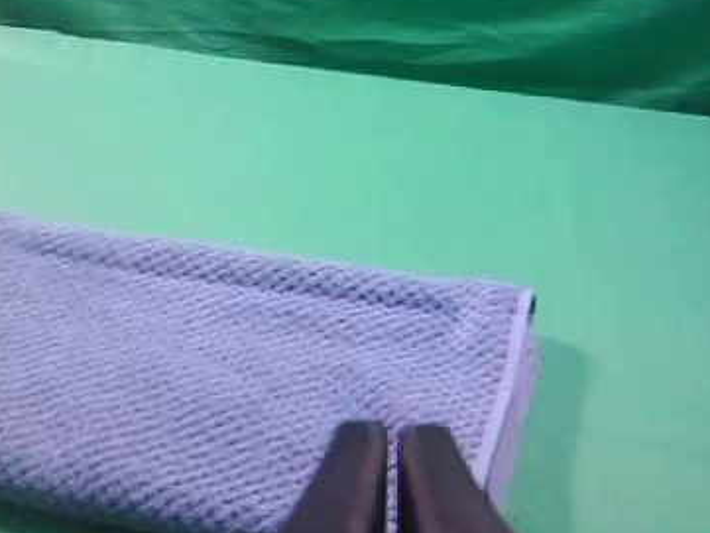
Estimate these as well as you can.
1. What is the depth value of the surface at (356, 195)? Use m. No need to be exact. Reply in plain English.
About 0.72 m.
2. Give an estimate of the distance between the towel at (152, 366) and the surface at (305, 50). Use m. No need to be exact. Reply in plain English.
I get 0.45 m.
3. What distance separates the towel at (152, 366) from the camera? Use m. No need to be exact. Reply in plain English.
I'd say 0.56 m.
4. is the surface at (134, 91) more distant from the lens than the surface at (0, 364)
yes
